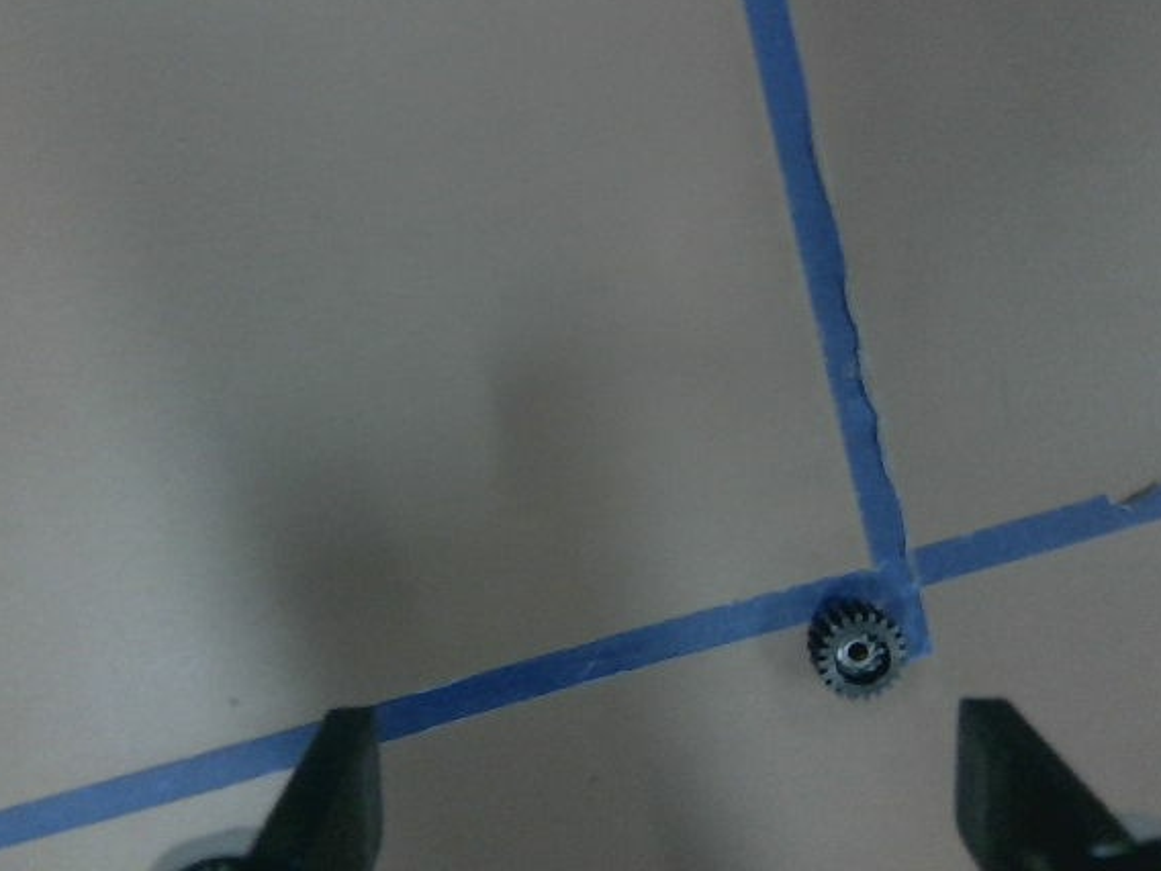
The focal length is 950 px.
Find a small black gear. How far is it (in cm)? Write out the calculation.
Position in the image: (857, 640)
Edges: (819, 611), (890, 682)
Span in pixels = sqrt((890 - 819)**2 + (682 - 611)**2) = 100 px
True span ~ 2.3 cm
Distance = focal length * true span / span in pixels = 950 * 2.3 / 100 = 21.9 cm
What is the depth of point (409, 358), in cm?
22.4
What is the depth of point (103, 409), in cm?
22.5
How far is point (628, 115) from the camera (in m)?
0.219
